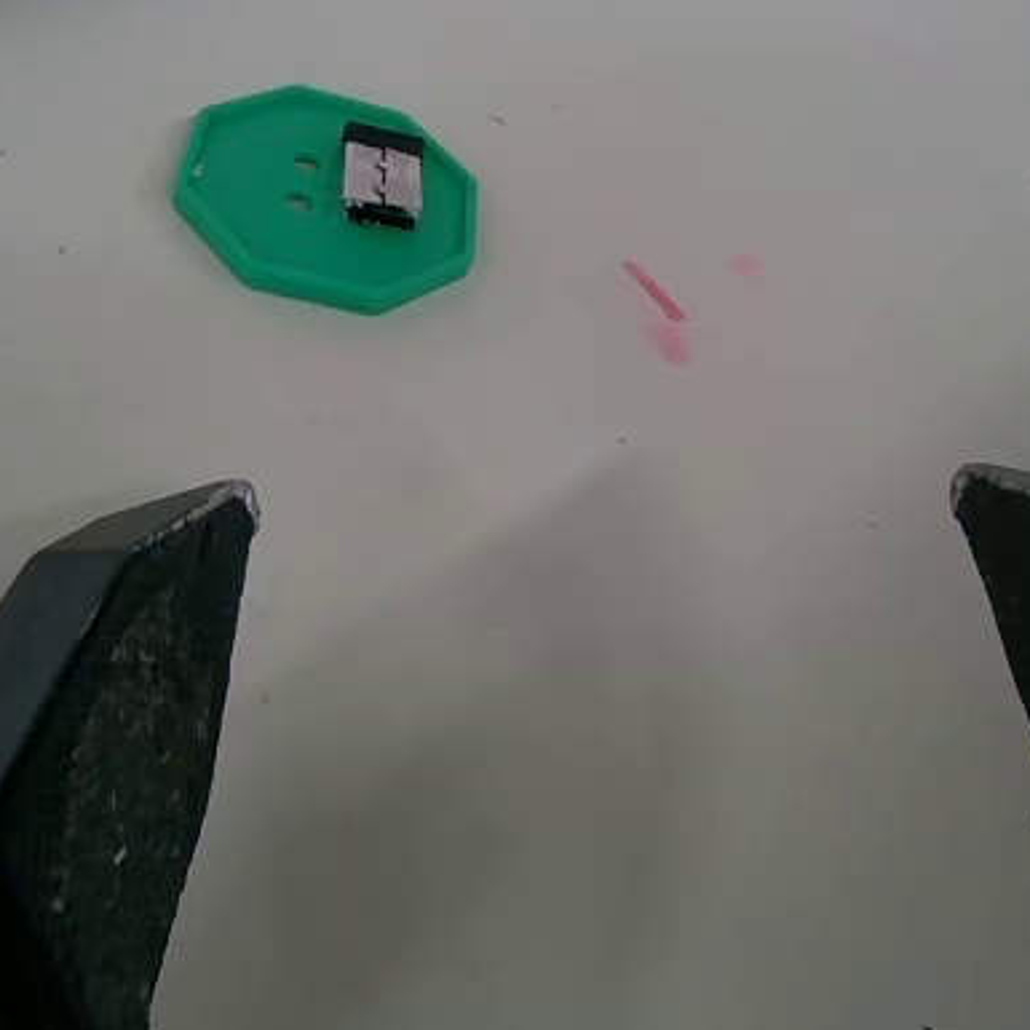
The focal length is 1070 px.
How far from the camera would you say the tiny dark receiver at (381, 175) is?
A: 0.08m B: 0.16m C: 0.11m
B
